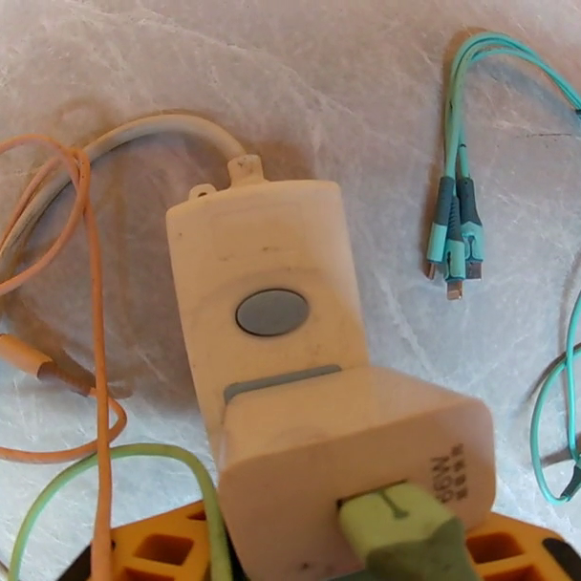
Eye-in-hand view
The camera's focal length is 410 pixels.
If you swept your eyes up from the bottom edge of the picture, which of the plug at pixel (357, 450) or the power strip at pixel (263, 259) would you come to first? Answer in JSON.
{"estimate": "the plug"}
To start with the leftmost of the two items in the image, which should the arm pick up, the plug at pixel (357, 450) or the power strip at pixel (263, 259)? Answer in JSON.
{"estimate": "the power strip"}
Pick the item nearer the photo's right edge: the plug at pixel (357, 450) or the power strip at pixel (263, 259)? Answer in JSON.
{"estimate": "the plug"}
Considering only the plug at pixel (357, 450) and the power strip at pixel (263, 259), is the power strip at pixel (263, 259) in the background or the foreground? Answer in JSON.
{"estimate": "the background"}
